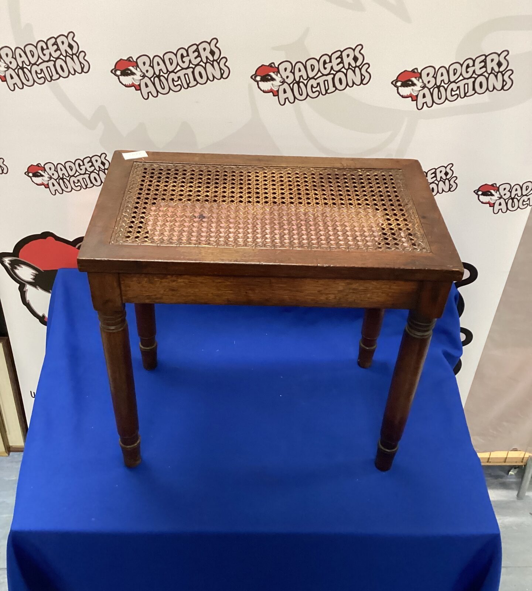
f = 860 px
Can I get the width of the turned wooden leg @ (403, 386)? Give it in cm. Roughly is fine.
Approx. 4cm.
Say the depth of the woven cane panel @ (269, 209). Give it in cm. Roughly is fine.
Approx. 139cm.
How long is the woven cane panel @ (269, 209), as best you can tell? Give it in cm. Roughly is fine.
Approx. 47cm.
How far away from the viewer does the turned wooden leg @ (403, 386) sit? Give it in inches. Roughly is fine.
Approx. 55in.
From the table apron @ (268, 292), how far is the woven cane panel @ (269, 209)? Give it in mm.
Approx. 158mm.
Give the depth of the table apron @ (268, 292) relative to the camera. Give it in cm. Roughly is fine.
Approx. 131cm.
